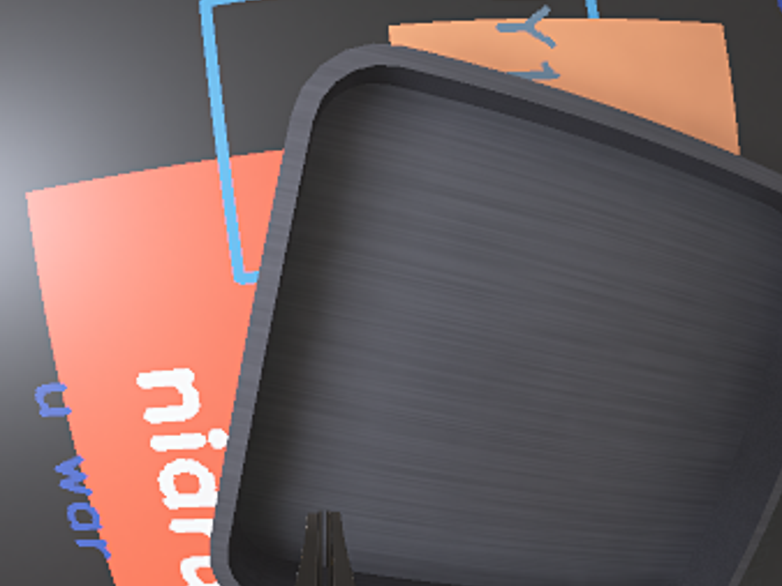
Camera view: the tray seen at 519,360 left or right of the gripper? right
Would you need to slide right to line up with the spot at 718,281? yep
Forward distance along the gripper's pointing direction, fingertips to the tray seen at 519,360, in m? 0.062 m
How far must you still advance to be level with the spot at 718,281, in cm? 6.1 cm
